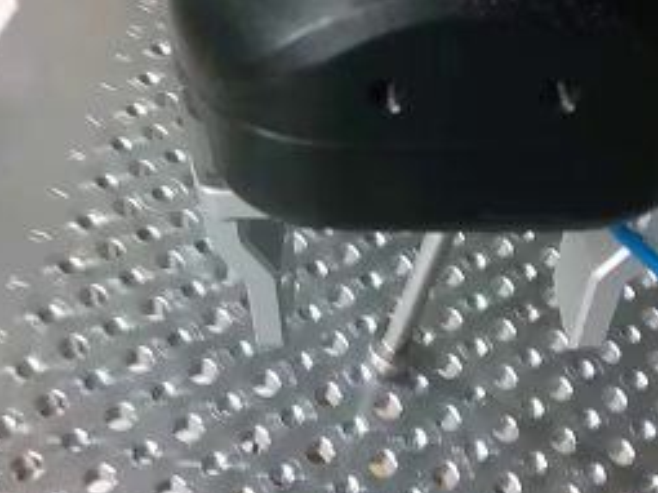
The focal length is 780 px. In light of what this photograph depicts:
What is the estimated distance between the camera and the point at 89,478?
22.3 cm

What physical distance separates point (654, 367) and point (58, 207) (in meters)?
0.221

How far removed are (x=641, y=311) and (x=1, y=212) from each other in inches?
9.26

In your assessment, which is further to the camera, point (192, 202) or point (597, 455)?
point (192, 202)

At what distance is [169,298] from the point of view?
0.265m

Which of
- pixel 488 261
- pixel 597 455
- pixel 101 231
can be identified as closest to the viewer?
pixel 597 455

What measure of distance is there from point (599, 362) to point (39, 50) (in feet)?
0.826

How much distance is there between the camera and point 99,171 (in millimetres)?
294

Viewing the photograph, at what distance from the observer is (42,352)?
0.804 ft

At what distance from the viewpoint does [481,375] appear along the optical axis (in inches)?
10.46

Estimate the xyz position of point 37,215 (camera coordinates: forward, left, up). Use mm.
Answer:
(277, 100, 10)

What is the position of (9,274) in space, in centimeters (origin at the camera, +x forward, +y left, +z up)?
(26.0, 10.3, -0.9)

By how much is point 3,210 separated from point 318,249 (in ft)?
0.355

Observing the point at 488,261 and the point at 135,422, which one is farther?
the point at 488,261

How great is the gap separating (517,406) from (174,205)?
5.57 inches

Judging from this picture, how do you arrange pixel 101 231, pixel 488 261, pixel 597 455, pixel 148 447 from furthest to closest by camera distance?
pixel 488 261, pixel 101 231, pixel 597 455, pixel 148 447

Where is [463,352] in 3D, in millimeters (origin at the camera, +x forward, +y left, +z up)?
(271, -47, -37)

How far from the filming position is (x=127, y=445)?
23.0cm

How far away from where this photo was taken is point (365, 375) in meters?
0.260

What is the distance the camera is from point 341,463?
237 mm

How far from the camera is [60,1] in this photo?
352mm

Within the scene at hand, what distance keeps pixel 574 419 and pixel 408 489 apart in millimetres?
66

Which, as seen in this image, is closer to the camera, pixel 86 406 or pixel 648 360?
pixel 86 406
